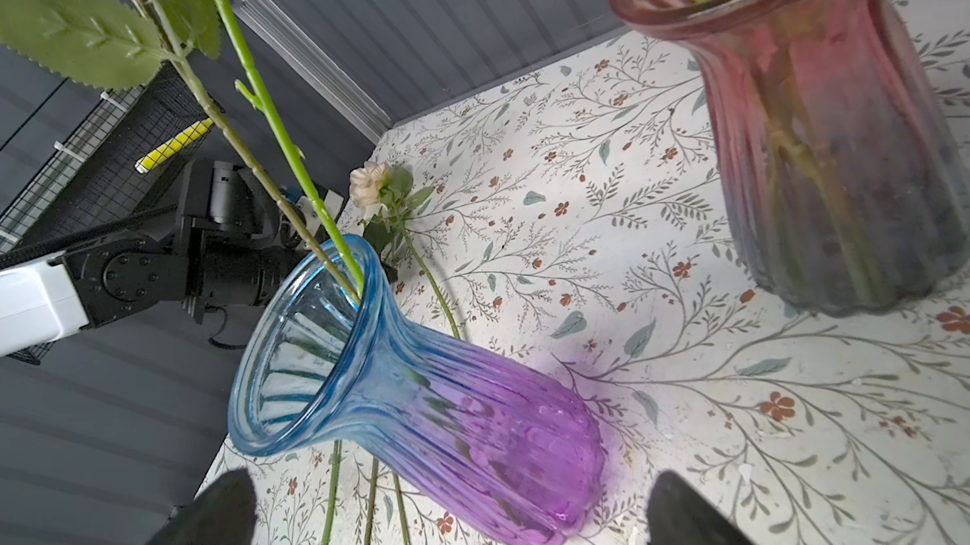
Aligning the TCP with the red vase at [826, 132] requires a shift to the right.
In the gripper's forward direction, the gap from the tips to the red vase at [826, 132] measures 113 millimeters.
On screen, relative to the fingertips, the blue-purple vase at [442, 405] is higher.
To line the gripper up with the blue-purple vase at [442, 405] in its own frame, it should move 2 millimeters left and 78 millimeters down.
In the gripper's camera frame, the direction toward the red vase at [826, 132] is up.
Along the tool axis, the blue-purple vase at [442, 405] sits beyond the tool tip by 100 millimeters.
